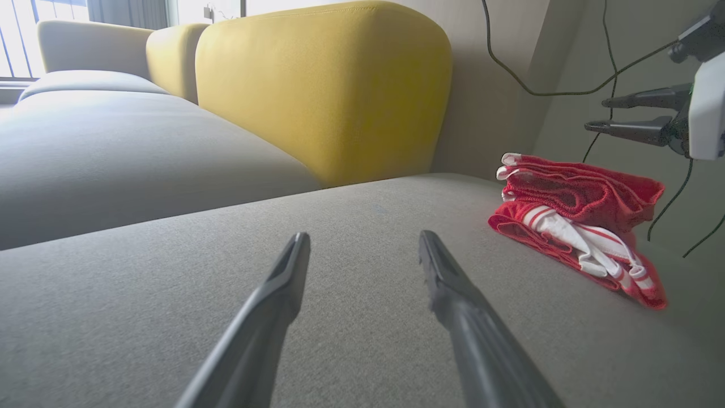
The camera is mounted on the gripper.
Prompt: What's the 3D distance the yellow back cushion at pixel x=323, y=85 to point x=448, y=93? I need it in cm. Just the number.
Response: 29.7

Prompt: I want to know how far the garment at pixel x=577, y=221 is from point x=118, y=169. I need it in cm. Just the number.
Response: 60.7

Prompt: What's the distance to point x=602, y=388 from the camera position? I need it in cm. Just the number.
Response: 15.9

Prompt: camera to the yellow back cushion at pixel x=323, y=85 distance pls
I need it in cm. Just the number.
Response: 54.5

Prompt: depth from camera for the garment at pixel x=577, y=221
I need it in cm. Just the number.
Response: 28.5

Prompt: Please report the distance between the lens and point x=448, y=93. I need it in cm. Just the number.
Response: 64.6

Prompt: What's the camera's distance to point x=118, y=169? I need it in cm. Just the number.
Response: 40.3

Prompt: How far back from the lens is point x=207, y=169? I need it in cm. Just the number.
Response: 46.7

